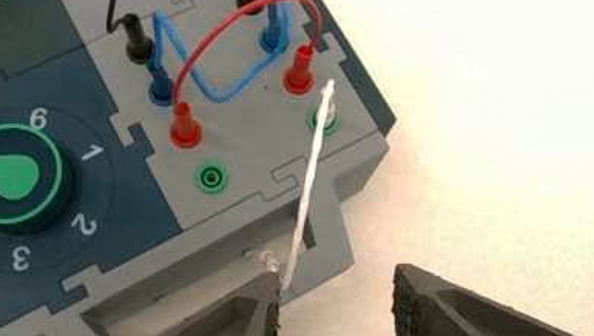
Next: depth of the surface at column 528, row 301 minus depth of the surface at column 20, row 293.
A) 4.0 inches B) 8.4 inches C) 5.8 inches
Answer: A)
